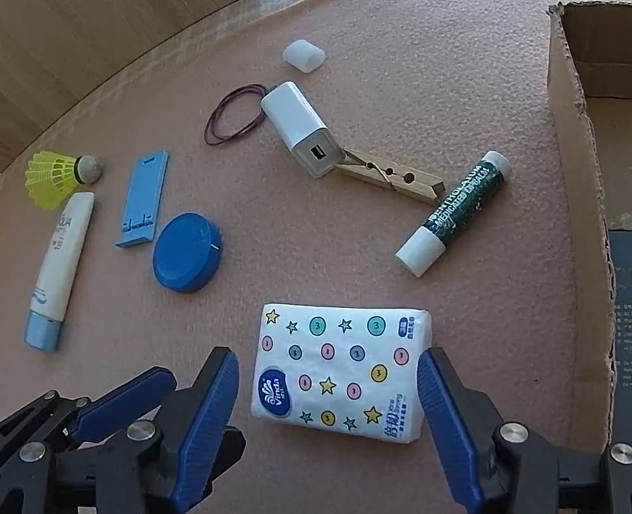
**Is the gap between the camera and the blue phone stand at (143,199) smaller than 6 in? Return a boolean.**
false

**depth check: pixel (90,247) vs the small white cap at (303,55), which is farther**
pixel (90,247)

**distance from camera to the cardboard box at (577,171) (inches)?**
roughly 5 in

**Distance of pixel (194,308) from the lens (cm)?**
roughly 23 cm

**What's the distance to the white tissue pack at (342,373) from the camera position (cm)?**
roughly 15 cm

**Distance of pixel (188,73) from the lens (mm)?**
roughly 319 mm

